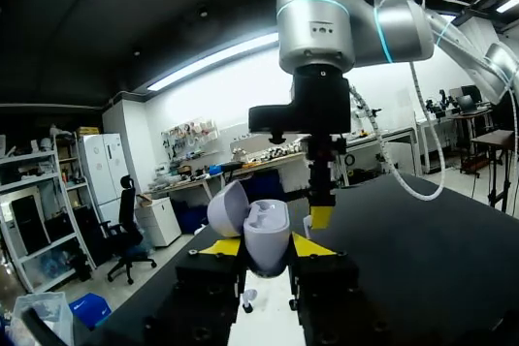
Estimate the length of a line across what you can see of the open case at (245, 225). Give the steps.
Real size ≈ 4.5 cm
Endpoints: (208, 207), (287, 245)
Apparent size = √((287 − 208)² + (245 − 207)²) = 88 px
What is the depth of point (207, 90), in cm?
326.4
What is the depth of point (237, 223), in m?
0.10
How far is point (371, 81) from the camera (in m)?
2.78
